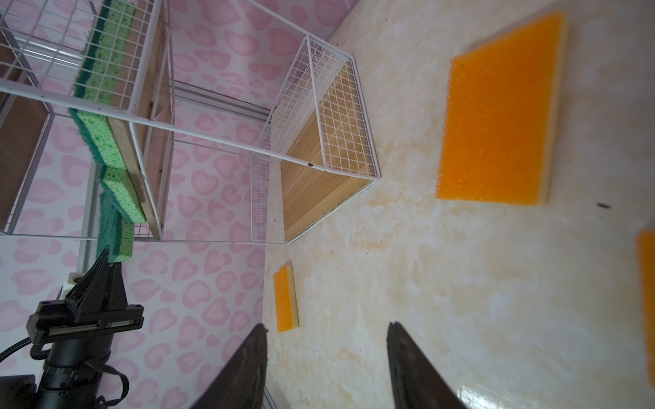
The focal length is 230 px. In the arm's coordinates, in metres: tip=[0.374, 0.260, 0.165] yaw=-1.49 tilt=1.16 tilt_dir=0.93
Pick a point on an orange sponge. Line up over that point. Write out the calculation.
Orange sponge: at (506, 78)
Spot straight below the gripper: (502, 297)
Offset right in the picture ≈ 0.030 m
Offset up in the picture ≈ 0.143 m
Picture right, in the arm's axes = (cos(yaw), sin(yaw)) = (cos(-1.49), sin(-1.49)) = (0.081, -0.997)
Picture up, in the arm's axes = (-sin(yaw), cos(yaw)) = (0.997, 0.081)
Move = offset right × picture right + offset up × picture up = 0.030 × (0.081, -0.997) + 0.143 × (0.997, 0.081) = (0.145, -0.018) m
Target = tip + move = (0.374, 0.260) + (0.145, -0.018) = (0.519, 0.242) m
Distance to move = √(0.145² + (-0.018)²) = 0.146 m
Lined up already (within 0.02 m)? 0.146 ≥ 0.02, so no
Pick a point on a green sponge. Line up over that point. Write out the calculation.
Green sponge: at (117, 229)
Spot straight below the gripper: (502, 297)
Offset right in the picture ≈ -0.329 m
Offset up in the picture ≈ 0.062 m
Picture right, in the arm's axes = (cos(yaw), sin(yaw)) = (cos(-1.49), sin(-1.49)) = (0.081, -0.997)
Picture up, in the arm's axes = (-sin(yaw), cos(yaw)) = (0.997, 0.081)
Move = offset right × picture right + offset up × picture up = -0.329 × (0.081, -0.997) + 0.062 × (0.997, 0.081) = (0.035, 0.333) m
Target = tip + move = (0.374, 0.260) + (0.035, 0.333) = (0.409, 0.593) m
Distance to move = √(0.035² + 0.333²) = 0.335 m
Lined up already (within 0.02 m)? 0.335 ≥ 0.02, so no
